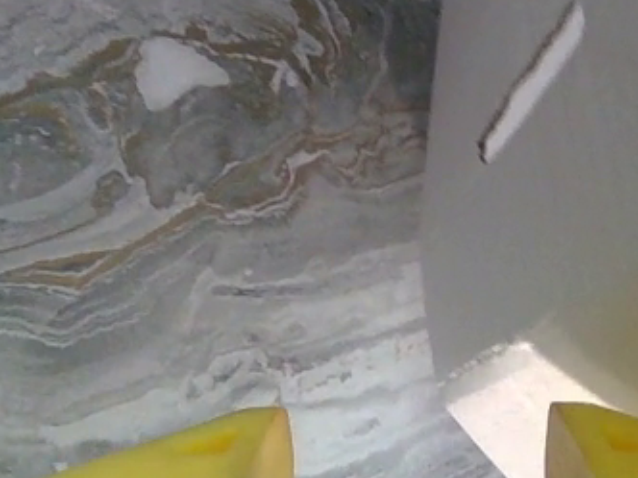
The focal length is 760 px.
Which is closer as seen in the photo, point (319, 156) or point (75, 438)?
point (75, 438)

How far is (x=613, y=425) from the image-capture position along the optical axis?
81 millimetres

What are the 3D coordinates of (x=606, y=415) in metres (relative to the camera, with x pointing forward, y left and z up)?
(0.084, -0.032, -0.020)

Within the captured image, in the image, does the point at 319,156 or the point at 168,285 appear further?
the point at 319,156

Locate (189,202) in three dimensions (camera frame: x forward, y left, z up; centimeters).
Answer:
(17.7, 2.9, 0.9)

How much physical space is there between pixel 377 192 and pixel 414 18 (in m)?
0.057

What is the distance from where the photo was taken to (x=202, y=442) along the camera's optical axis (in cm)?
8.4

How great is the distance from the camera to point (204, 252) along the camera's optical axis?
17.5cm

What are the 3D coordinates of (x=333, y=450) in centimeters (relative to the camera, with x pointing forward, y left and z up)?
(17.2, -0.4, -4.6)

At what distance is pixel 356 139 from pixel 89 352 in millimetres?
81

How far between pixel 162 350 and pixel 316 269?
0.039m

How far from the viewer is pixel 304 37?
0.651 ft

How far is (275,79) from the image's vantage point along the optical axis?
7.56 inches

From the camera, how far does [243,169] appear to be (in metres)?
0.183

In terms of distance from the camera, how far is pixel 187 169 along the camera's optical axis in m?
0.178

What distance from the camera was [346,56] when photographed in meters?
0.201

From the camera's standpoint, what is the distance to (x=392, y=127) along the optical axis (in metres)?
0.200

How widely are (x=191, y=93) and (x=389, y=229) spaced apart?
2.32 inches

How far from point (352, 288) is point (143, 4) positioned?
8.6 centimetres

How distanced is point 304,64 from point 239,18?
20 millimetres

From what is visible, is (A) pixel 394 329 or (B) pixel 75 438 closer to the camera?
(B) pixel 75 438
